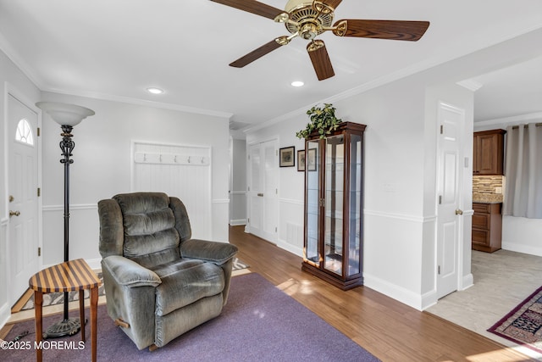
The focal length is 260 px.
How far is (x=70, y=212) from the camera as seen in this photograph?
3.39 m

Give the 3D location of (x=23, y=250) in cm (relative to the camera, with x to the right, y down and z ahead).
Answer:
(-261, 73, 277)

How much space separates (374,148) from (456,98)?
38.4 inches

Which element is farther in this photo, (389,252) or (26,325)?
(389,252)

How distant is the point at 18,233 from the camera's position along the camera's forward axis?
8.68 feet

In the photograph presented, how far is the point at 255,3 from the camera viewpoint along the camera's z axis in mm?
1238

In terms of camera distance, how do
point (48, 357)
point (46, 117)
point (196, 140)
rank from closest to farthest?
point (48, 357), point (46, 117), point (196, 140)

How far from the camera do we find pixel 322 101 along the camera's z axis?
370 centimetres

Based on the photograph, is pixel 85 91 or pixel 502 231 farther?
pixel 502 231

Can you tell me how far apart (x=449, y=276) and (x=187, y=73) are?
358 centimetres

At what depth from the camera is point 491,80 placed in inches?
116

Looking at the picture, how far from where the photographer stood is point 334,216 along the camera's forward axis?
3.27 m

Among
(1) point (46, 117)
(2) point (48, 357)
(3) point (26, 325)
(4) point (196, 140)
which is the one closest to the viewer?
(2) point (48, 357)

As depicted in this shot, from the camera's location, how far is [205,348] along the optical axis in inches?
76.2

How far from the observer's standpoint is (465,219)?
302 centimetres

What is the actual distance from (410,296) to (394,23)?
2.46 metres

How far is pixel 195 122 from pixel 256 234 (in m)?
2.67

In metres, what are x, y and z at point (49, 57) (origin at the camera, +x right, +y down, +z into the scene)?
(-2.07, -1.16, 2.47)

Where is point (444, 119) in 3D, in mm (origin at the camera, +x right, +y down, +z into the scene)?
(1794, -632, 2732)

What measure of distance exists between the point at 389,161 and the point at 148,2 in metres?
2.56

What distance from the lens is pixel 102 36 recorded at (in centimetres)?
209

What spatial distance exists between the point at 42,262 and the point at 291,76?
376cm

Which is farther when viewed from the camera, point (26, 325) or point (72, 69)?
point (72, 69)
